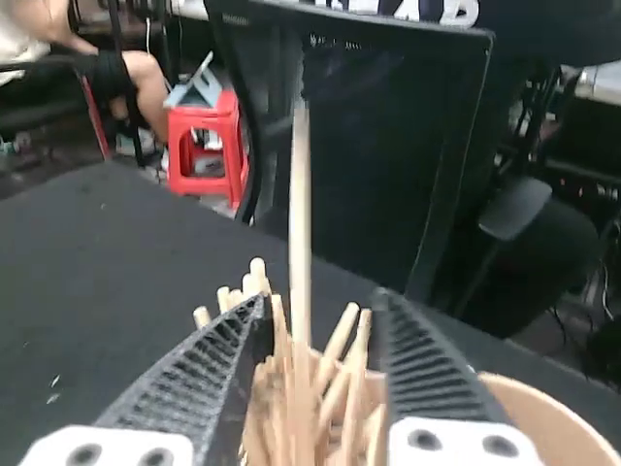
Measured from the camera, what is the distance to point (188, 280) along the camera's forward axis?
436 millimetres

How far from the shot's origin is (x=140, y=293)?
0.41 m

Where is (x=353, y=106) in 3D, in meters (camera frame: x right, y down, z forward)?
(0.048, -0.180, 0.621)

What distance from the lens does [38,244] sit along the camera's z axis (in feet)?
1.51

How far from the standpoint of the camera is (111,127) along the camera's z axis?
185.6 cm

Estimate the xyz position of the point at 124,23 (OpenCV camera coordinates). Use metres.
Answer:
(-0.805, -0.864, 1.810)

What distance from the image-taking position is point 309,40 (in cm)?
59.9

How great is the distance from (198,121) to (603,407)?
1.56m

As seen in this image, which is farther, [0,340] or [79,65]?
[79,65]

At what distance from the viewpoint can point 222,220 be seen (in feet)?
1.72

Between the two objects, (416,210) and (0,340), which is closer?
(0,340)

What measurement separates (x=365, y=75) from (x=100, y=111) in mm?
1497

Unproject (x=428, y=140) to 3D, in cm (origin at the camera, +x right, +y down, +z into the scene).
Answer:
(14.6, -12.5, 58.9)

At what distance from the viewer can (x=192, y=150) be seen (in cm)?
182.5

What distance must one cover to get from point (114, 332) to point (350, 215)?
17.46 inches

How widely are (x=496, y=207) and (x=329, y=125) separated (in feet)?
1.14

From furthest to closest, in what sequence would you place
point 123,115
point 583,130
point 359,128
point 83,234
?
point 123,115, point 583,130, point 359,128, point 83,234

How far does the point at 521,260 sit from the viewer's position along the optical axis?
0.87 m

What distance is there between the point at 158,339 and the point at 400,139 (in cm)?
41.0

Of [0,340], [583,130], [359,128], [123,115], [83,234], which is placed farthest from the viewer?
[123,115]

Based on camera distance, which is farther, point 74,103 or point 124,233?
point 74,103

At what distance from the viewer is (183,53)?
6.836ft

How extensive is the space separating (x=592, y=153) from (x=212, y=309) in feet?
4.38
